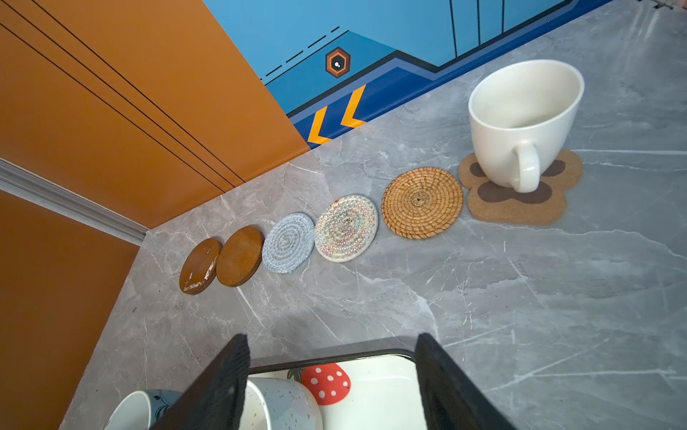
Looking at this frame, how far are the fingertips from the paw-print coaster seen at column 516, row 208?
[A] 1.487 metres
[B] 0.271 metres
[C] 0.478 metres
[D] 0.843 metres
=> [B]
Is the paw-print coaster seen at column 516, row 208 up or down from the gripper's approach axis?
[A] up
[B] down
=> [B]
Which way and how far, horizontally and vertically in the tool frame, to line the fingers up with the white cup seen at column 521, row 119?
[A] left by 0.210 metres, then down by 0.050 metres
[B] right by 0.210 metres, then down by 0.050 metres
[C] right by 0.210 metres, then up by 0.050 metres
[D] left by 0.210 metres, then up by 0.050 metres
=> [C]
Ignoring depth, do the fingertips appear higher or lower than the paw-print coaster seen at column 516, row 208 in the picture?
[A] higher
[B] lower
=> [B]
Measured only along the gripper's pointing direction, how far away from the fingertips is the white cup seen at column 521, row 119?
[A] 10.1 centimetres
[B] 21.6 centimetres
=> [B]
